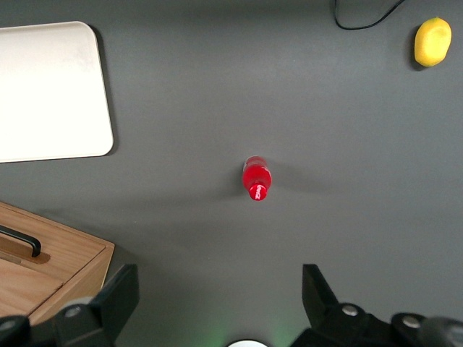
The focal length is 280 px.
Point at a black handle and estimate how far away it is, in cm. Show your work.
Location: (32, 241)
Opposite edges: (6, 227), (39, 252)
Span in the image = √((39 - 6)² + (252 - 227)²) = 41 px
Actual span ≈ 8.2 cm
Depth = focal length · actual span / span in the image = 280 · 8.2 / 41 = 56.0 cm
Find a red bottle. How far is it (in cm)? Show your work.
Location: (256, 173)
Opposite edges: (242, 178), (270, 178)
Span in the image = 270 - 242 = 28 px
Actual span ≈ 4.9 cm
Depth = focal length · actual span / span in the image = 280 · 4.9 / 28 = 49.0 cm
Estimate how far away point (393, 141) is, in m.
0.591
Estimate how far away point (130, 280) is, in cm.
13.2
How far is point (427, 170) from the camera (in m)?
0.603
